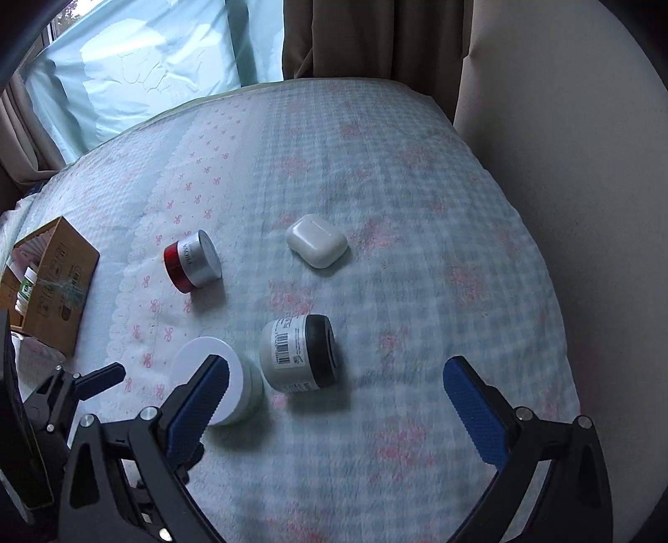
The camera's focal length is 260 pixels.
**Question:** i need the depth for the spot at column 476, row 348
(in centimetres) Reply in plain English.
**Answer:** The spot at column 476, row 348 sits about 19.7cm away.

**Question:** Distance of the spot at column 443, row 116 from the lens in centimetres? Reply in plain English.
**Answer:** 42.1cm or so.

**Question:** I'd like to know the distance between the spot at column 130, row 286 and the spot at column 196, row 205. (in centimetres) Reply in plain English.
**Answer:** Estimated: 13.6cm.

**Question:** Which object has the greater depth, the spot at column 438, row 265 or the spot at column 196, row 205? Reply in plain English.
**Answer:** The spot at column 196, row 205 is the more distant one.

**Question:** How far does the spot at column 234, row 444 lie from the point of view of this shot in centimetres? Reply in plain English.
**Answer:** That's 16.9cm.

